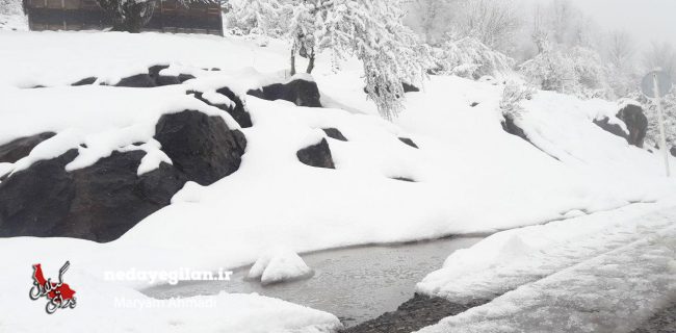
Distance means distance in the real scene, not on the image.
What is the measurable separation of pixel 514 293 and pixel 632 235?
3.92 m

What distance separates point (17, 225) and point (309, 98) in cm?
1144

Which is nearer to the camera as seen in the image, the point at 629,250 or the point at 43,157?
the point at 629,250

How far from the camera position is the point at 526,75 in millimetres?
45500

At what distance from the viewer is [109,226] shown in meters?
9.91

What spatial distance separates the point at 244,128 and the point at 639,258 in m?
11.4

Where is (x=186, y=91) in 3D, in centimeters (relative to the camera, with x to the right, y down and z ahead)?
(-488, -243, 1425)

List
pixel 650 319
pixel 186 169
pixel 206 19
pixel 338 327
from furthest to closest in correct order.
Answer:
pixel 206 19 → pixel 186 169 → pixel 338 327 → pixel 650 319

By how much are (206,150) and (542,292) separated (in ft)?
31.0

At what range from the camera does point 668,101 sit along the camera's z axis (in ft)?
125

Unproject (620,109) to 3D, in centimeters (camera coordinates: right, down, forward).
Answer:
(2080, -417, 3253)

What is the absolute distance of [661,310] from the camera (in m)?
4.04

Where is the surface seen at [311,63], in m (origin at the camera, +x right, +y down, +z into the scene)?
(-1.23, -4.74, 20.45)

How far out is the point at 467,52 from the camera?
135 ft

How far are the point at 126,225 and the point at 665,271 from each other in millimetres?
9929

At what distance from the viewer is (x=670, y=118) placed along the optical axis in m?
37.7

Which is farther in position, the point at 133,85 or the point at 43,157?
the point at 133,85

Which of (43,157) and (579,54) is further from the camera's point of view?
(579,54)

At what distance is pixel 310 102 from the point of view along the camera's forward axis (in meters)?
18.4

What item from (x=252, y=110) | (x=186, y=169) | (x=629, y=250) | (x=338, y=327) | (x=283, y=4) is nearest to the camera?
(x=338, y=327)

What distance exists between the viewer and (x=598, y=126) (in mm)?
30297

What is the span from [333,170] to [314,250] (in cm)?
383

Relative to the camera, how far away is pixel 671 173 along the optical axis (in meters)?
25.3
